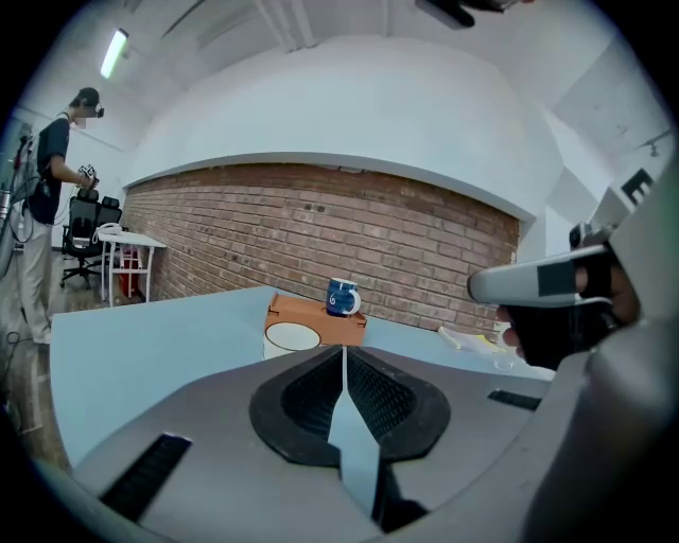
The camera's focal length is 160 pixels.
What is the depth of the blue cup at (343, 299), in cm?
39.4
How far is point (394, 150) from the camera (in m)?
0.557
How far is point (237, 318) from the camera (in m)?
0.364
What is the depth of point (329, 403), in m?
0.079
